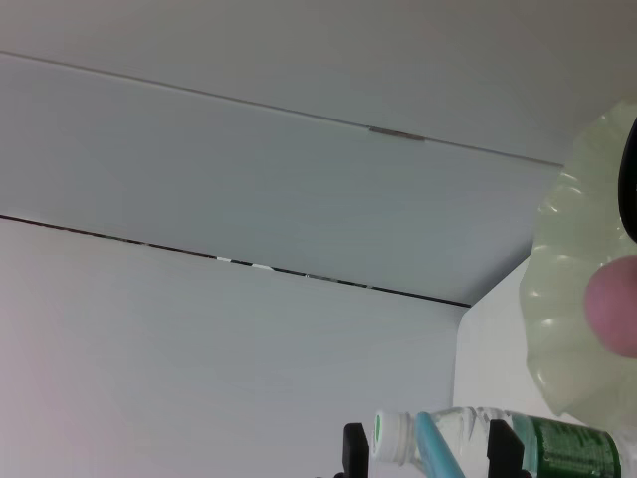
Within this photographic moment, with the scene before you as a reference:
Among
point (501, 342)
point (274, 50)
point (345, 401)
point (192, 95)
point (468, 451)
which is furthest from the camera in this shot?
point (345, 401)

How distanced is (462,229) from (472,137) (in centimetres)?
17.9

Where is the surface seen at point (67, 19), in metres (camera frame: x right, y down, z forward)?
(-0.187, -0.160, 0.441)

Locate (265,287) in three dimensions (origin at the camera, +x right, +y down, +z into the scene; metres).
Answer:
(-0.086, 0.067, 0.859)

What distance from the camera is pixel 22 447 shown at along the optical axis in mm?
747

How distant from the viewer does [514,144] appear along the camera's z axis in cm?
49.9

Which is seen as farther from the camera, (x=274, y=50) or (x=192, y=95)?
(x=192, y=95)

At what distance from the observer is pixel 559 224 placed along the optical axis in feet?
1.622

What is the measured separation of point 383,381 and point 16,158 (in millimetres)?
534

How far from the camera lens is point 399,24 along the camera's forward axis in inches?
15.58

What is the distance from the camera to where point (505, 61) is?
412 millimetres

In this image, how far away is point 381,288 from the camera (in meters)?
0.874

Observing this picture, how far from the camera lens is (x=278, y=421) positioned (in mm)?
797

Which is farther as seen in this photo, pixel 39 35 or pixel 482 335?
pixel 482 335

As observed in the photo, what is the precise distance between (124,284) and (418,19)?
0.593 meters

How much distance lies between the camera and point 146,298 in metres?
0.832

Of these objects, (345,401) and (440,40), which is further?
(345,401)

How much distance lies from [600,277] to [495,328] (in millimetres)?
331

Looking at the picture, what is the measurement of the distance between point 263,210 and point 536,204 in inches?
11.67

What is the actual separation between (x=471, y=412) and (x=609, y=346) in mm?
100

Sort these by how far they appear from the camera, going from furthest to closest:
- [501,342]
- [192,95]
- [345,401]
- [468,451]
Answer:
[345,401] → [501,342] → [192,95] → [468,451]

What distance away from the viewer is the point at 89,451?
75.4cm

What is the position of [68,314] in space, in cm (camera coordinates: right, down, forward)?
(-34.3, 9.8, 81.1)
